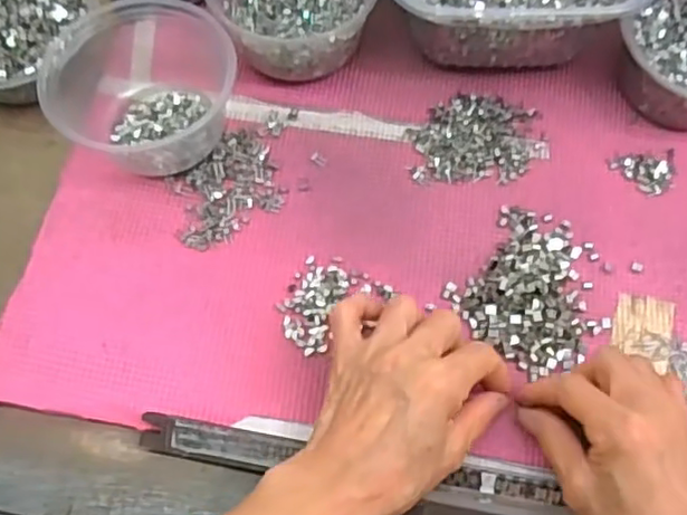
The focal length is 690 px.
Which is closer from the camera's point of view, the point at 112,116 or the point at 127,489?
the point at 127,489

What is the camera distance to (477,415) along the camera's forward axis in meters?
0.357

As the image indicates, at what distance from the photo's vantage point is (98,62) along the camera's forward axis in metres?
0.505

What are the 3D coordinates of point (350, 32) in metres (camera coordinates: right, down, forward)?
(0.006, -0.145, 0.471)

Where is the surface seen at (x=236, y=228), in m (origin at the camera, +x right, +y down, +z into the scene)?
(-0.067, -0.017, 0.450)

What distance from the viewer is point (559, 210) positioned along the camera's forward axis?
17.79 inches

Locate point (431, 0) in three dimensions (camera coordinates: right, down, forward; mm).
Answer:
(58, -162, 461)

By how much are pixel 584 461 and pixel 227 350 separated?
0.694ft

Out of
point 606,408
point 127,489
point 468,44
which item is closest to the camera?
point 606,408

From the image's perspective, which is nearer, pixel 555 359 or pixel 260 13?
pixel 555 359

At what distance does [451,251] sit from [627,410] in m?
0.160

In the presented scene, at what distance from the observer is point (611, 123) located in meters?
0.486

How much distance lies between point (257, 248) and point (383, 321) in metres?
0.115

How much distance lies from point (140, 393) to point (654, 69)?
374 millimetres

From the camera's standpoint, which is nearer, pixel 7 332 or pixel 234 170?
pixel 7 332

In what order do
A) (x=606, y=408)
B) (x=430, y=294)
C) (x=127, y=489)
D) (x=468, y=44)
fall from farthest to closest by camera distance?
(x=468, y=44)
(x=430, y=294)
(x=127, y=489)
(x=606, y=408)

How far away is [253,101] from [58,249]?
0.534ft

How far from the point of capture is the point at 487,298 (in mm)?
416

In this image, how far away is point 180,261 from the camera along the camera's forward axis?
440mm

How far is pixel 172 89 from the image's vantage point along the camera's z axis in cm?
49.6

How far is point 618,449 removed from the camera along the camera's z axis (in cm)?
31.0

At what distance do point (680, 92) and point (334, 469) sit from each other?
1.062 feet

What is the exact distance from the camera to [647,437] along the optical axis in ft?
1.011
